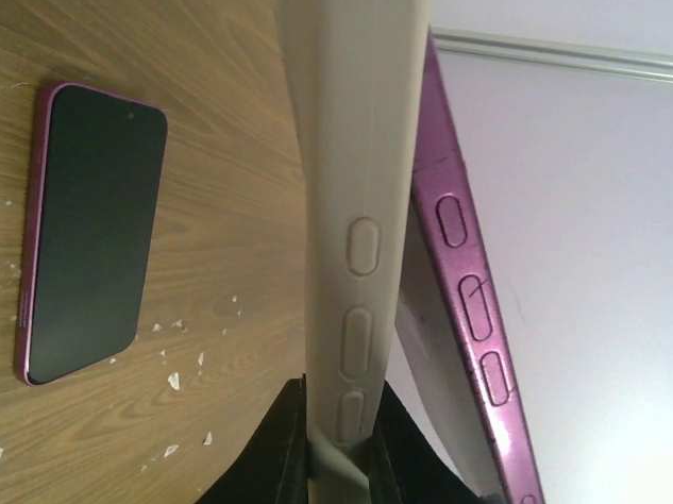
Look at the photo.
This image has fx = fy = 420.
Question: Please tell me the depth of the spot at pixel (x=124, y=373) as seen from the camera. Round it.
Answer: I'd say 27 centimeters.

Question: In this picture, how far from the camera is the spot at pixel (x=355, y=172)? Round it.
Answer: It's 5 centimeters away.

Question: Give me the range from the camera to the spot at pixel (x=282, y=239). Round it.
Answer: The camera is 46 centimeters from the spot at pixel (x=282, y=239).

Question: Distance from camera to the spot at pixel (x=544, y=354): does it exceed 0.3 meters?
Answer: yep

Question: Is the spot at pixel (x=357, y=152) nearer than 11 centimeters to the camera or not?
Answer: yep

